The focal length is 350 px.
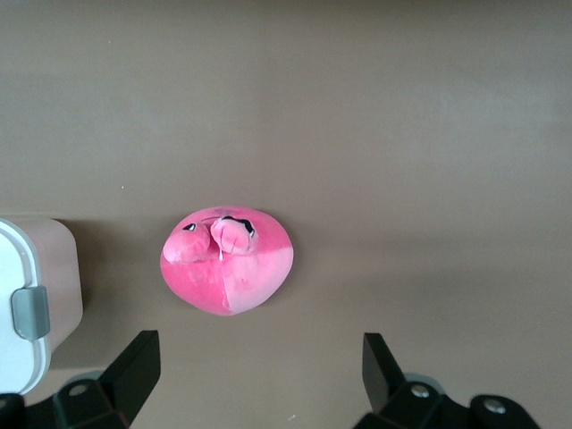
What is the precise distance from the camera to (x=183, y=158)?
554 mm

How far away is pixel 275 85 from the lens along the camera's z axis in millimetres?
543

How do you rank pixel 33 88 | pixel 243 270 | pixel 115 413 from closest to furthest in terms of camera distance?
pixel 115 413 < pixel 243 270 < pixel 33 88

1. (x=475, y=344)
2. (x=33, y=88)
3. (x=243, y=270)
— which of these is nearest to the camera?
(x=243, y=270)

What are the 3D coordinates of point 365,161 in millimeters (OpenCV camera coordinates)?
(127, -89, 564)

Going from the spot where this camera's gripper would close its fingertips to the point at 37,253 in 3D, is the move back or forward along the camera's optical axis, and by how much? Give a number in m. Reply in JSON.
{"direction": "forward", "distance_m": 0.265}

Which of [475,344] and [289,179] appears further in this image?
[475,344]

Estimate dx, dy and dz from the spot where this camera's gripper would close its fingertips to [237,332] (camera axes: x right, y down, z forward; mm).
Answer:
(-77, 142, 432)

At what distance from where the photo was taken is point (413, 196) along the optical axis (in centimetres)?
57.4

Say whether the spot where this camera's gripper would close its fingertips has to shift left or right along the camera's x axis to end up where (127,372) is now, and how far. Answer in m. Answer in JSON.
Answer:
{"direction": "left", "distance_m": 0.045}

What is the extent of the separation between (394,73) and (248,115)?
0.242 m

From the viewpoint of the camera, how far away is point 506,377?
0.624m

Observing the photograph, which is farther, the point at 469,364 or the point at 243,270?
the point at 469,364

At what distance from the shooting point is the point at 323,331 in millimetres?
601

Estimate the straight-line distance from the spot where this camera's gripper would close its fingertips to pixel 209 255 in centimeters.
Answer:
27.8

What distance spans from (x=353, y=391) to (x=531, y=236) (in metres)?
0.413

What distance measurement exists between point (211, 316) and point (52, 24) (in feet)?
1.708

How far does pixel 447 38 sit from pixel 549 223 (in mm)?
357

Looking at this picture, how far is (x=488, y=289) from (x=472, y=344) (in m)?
0.105

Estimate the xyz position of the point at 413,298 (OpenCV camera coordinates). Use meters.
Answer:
(0.217, 0.144, 0.598)

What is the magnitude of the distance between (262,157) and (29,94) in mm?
374

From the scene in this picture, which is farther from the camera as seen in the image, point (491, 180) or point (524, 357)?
point (524, 357)

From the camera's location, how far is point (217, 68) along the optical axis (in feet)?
1.762

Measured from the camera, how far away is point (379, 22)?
0.536 metres

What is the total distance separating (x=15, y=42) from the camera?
52.2cm

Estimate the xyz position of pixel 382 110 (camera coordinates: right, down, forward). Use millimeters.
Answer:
(151, -170, 554)

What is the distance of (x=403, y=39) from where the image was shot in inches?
21.29
